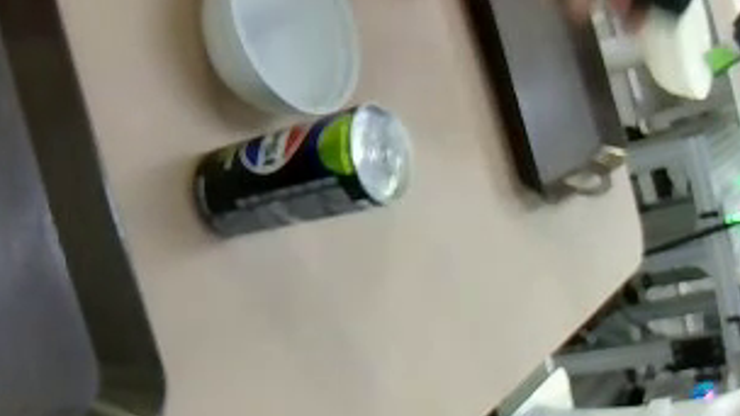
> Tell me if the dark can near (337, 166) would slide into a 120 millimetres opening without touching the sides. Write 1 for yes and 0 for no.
1
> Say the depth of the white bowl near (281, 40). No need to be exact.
Close to 570 millimetres.
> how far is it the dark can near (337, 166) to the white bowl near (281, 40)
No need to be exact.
Somewhere around 160 millimetres.
